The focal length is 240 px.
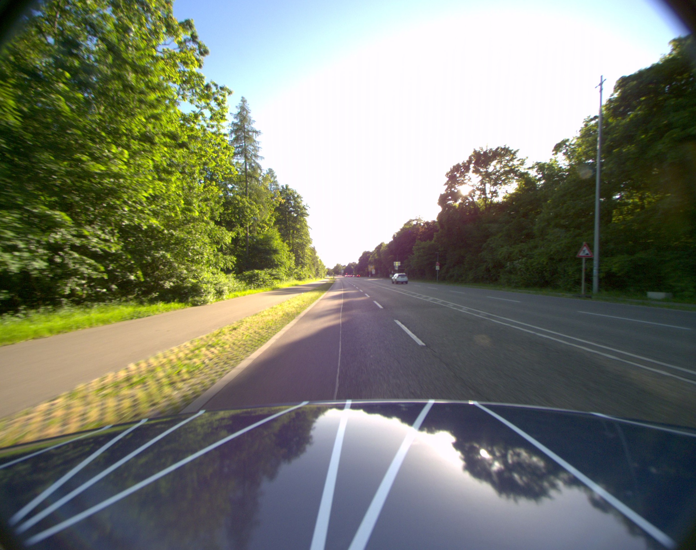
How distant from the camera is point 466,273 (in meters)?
35.3

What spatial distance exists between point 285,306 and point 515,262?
22.7 m

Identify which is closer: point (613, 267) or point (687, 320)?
point (687, 320)

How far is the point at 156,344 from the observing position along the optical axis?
20.3 feet

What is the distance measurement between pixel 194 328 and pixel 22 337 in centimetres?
357

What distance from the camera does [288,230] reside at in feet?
158

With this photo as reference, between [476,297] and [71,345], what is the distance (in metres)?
18.1

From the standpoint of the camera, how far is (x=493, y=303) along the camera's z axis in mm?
12958

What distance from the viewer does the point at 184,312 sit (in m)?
11.1

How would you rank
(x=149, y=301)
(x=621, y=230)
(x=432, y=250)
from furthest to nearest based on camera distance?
(x=432, y=250)
(x=621, y=230)
(x=149, y=301)

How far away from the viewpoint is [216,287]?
611 inches

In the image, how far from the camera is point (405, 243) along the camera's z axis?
248 feet

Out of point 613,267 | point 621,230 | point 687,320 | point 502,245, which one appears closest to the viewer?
point 687,320

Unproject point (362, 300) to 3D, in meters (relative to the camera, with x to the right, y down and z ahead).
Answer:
(0.86, 1.48, 15.91)

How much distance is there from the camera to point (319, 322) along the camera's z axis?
878cm

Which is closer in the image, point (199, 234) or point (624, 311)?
point (624, 311)

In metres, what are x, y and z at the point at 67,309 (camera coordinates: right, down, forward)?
(-9.99, 1.13, 8.66)

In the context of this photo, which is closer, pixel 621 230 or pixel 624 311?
pixel 624 311

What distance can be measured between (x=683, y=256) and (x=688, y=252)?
1001 millimetres

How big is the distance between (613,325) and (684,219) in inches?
466

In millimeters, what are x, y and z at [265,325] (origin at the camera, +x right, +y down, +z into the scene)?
(-2808, 1614, 8203)

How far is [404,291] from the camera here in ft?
73.3

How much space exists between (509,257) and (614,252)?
8.27 m
